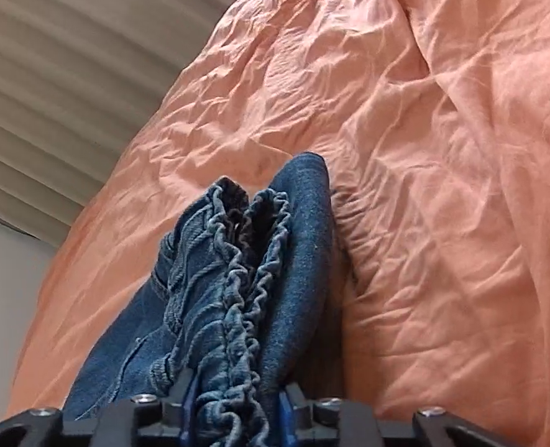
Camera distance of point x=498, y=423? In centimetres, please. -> 12.1 centimetres.
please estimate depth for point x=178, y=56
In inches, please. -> 57.1 inches.
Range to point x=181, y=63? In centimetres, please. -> 146.4 centimetres.
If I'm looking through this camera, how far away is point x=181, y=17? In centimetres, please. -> 137.4 centimetres.
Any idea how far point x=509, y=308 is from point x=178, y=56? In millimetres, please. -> 1490 millimetres.
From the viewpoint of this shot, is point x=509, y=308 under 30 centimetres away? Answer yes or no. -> Yes.
